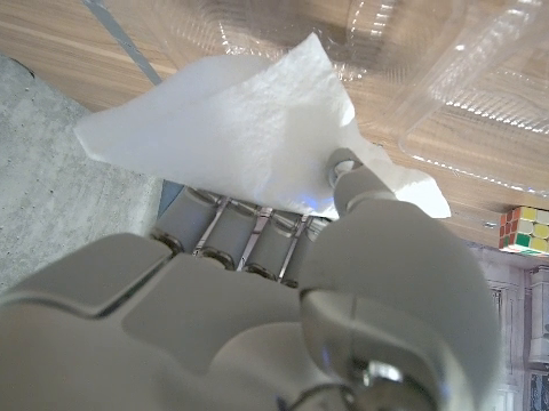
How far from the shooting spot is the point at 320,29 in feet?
0.566

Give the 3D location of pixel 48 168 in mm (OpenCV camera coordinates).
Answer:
(-394, -59, 489)

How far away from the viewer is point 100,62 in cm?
32.0

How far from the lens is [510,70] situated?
0.155m

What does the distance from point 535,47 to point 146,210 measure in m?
0.868

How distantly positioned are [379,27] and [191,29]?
5.68 inches

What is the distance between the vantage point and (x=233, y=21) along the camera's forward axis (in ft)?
0.625

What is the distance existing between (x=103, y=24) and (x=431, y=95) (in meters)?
0.292

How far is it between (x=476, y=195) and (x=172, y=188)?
755 mm

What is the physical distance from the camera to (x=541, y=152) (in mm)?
223

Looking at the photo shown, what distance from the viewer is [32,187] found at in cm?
47.3

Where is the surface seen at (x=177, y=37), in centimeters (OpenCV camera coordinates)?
(-8.0, -13.2, 22.9)

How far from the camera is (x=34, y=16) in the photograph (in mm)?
270

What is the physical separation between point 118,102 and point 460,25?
468 mm

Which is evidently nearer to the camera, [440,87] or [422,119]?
[440,87]

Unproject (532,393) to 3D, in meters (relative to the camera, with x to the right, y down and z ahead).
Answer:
(0.740, 0.498, 0.646)

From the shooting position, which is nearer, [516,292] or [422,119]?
[422,119]

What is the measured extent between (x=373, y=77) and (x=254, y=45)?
9.7 cm

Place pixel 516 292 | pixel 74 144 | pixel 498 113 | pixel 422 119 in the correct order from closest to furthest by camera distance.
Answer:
pixel 498 113, pixel 422 119, pixel 74 144, pixel 516 292

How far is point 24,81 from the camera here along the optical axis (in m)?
0.419

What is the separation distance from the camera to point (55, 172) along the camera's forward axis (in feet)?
1.655

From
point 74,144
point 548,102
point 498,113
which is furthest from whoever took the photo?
point 74,144

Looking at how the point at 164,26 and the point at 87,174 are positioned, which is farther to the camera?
the point at 87,174
